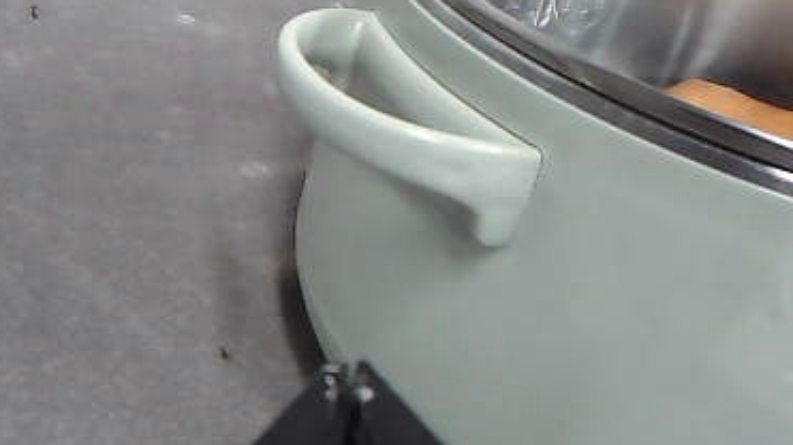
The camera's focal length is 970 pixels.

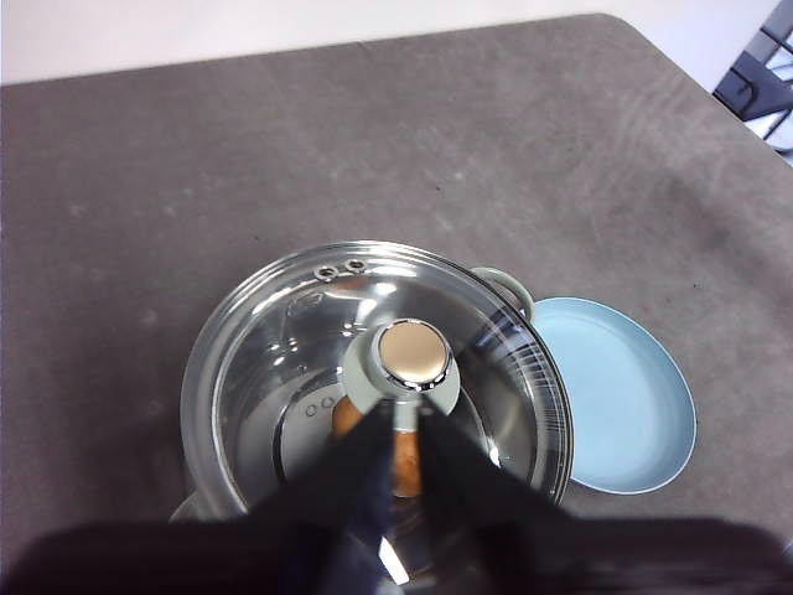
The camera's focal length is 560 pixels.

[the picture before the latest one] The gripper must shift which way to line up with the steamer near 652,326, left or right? Right
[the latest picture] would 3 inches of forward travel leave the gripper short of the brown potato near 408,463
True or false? True
